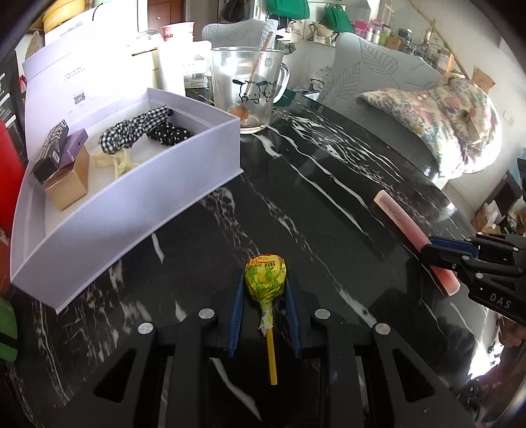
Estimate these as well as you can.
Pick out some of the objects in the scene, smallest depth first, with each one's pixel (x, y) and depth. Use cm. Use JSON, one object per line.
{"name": "clear glass mug", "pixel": [255, 78], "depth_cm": 17.5}
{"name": "black polka dot scrunchie", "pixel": [166, 133], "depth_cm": 19.6}

